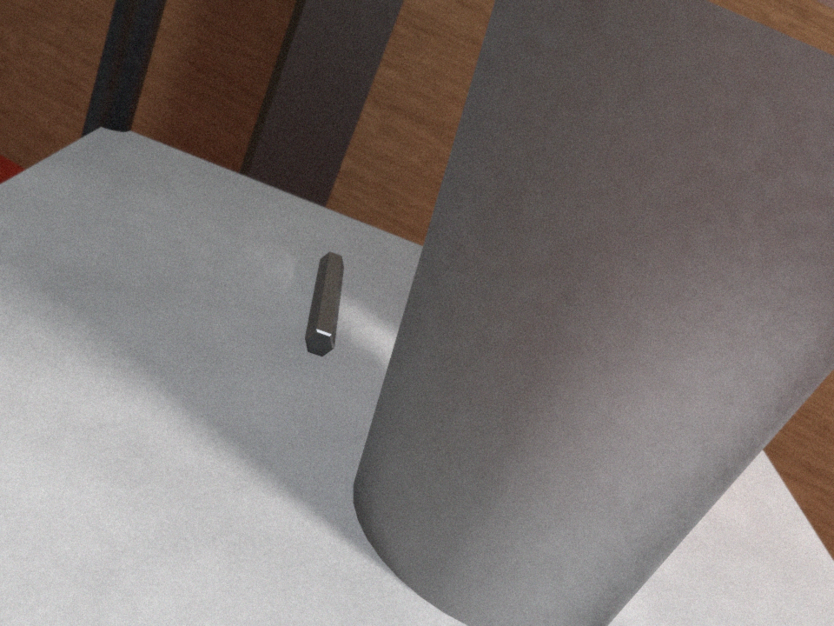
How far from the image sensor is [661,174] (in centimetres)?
11.2

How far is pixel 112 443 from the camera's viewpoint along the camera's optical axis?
0.513ft

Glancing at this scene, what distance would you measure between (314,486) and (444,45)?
2.636m

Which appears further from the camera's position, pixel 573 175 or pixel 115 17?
pixel 115 17

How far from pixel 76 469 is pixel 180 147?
3.099 meters

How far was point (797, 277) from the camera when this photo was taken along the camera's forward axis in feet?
0.377

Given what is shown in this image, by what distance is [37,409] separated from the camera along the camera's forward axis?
157mm

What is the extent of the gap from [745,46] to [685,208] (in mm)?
21

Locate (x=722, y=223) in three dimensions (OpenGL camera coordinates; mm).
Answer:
(39, 11, -112)

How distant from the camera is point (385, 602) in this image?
5.83 inches

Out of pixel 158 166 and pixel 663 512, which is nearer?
pixel 663 512

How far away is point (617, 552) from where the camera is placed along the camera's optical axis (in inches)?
5.59

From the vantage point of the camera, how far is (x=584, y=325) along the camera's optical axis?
12.3 centimetres

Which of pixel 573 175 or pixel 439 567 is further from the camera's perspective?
pixel 439 567

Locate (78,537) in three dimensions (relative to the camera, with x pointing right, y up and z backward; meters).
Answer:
(-0.052, -0.034, -0.134)

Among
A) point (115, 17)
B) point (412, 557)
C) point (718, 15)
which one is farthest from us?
point (115, 17)

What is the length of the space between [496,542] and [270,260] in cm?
13.8

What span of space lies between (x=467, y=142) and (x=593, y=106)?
0.027 m

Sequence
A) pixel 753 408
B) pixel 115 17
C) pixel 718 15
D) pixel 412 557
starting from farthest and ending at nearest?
1. pixel 115 17
2. pixel 412 557
3. pixel 753 408
4. pixel 718 15

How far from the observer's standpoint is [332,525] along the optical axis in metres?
0.160

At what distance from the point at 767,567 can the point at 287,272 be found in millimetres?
148

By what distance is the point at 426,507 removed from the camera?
14.7cm

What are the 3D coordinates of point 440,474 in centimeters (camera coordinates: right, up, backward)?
(0.4, -2.6, -14.4)
